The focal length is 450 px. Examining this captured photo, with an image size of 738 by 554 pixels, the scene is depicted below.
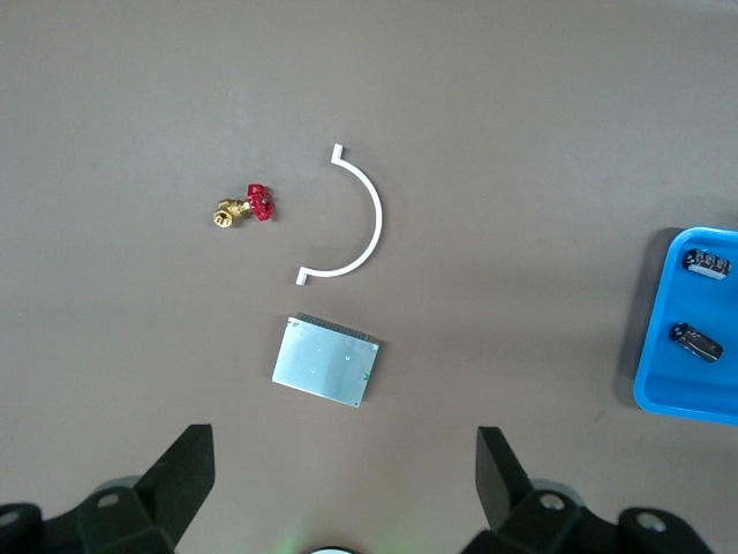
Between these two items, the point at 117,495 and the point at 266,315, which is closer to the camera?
the point at 117,495

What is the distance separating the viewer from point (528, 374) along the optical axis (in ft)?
2.140

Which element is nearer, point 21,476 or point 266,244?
point 266,244

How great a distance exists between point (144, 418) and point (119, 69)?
510 millimetres

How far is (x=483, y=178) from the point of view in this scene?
0.610 m

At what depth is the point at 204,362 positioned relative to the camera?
2.202 ft

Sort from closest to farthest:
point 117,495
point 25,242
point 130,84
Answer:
point 117,495, point 130,84, point 25,242

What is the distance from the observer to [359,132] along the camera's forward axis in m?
0.608

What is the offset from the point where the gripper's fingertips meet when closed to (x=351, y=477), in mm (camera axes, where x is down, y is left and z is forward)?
(241, 23, 527)

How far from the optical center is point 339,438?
2.234 ft

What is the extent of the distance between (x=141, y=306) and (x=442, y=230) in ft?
1.496

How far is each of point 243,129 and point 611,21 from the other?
50.4cm

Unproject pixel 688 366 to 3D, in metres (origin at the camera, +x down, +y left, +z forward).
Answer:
(0.121, -0.454, 0.635)

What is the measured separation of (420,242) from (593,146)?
26.5 cm

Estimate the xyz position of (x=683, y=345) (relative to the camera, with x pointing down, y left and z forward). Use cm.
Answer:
(9.1, -44.1, 62.9)

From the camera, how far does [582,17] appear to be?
1.876 ft

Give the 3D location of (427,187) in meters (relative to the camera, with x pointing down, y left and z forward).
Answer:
(-0.130, -0.075, 0.615)

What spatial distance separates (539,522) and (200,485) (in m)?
0.102

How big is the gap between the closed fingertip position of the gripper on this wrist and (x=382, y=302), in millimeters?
482

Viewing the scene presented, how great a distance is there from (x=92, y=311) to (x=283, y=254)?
304 mm

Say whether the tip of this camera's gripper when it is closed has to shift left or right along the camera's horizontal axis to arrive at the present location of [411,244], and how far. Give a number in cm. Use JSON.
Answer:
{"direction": "right", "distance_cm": 6.4}

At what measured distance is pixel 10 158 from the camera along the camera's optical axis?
2.079ft

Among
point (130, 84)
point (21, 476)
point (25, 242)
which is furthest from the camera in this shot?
point (21, 476)

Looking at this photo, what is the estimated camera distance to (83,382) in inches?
26.95

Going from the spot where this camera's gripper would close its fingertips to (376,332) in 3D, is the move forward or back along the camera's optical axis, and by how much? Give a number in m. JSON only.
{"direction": "forward", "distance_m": 0.488}

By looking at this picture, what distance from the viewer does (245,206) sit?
0.604m

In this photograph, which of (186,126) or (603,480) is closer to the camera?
(186,126)
